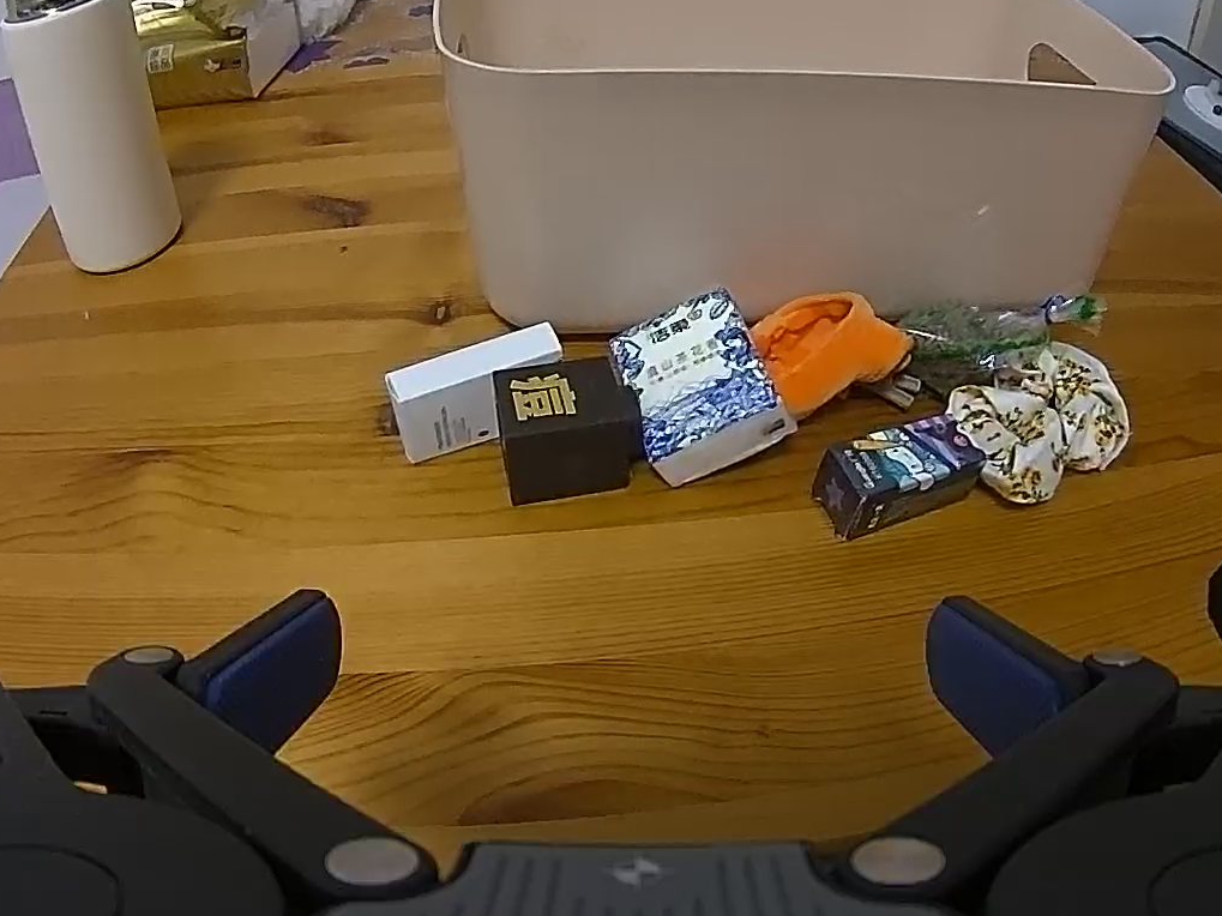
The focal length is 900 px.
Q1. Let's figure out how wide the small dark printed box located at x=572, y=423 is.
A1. 42mm

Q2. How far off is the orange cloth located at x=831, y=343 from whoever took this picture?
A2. 299mm

